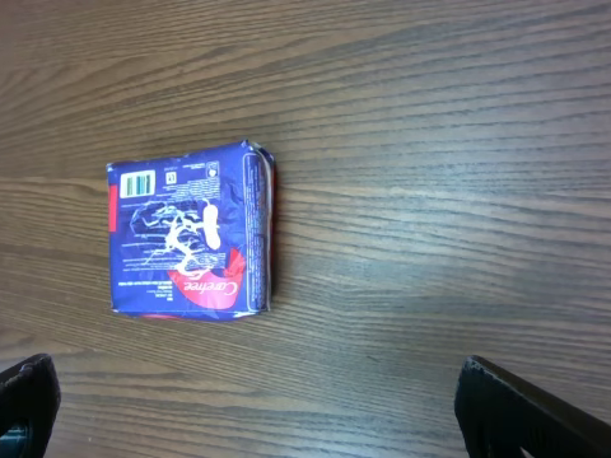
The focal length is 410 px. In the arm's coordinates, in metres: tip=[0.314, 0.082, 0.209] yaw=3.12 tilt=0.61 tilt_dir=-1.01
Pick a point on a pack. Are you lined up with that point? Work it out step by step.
Pack: pixel (189, 237)
Where the gripper would land, going straight down: (365, 295)
Gap right in the image: about -0.114 m
Gap up in the image: about 0.041 m
Image right, in the arm's axes = (cos(yaw), sin(yaw)) = (cos(3.12), sin(3.12)) = (-1.000, 0.022)
Image up, in the arm's axes = (-sin(yaw), cos(yaw)) = (-0.022, -1.000)
Move = gap right * image right + gap up * image up = -0.114 * (-1.000, 0.022) + 0.041 * (-0.022, -1.000) = (0.113, -0.044) m
Goal = tip + move = (0.314, 0.082) + (0.113, -0.044) = (0.427, 0.038) m
Distance to move = sqrt(0.113^2 + (-0.044)^2) = 0.121 m
Lined up (within 0.02 m)? 0.121 >= 0.02, so no
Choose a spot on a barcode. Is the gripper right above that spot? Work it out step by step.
Barcode: pixel (141, 181)
Where the gripper would land, going straight down: (365, 295)
Gap right in the image: about -0.157 m
Gap up in the image: about 0.084 m
Image right, in the arm's axes = (cos(yaw), sin(yaw)) = (cos(3.12), sin(3.12)) = (-1.000, 0.022)
Image up, in the arm's axes = (-sin(yaw), cos(yaw)) = (-0.022, -1.000)
Move = gap right * image right + gap up * image up = -0.157 * (-1.000, 0.022) + 0.084 * (-0.022, -1.000) = (0.155, -0.087) m
Goal = tip + move = (0.314, 0.082) + (0.155, -0.087) = (0.469, -0.005) m
Distance to move = sqrt(0.155^2 + (-0.087)^2) = 0.178 m
Lined up (within 0.02 m)? 0.178 >= 0.02, so no
